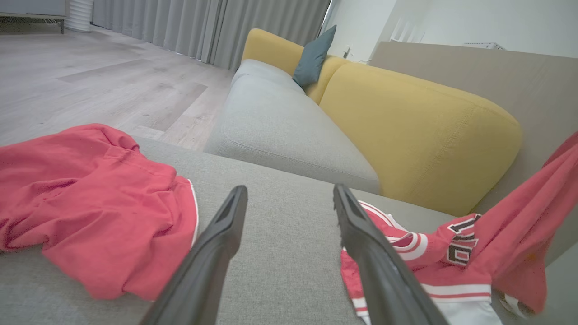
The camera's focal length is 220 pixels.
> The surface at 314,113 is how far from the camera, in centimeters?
109 centimetres
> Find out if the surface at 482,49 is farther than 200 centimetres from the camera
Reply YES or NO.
NO
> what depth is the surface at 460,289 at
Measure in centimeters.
24 centimetres
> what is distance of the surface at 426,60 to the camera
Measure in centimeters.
117 centimetres
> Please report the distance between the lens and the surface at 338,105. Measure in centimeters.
130 centimetres
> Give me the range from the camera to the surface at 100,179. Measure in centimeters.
21 centimetres
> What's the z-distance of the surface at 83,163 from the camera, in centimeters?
23 centimetres
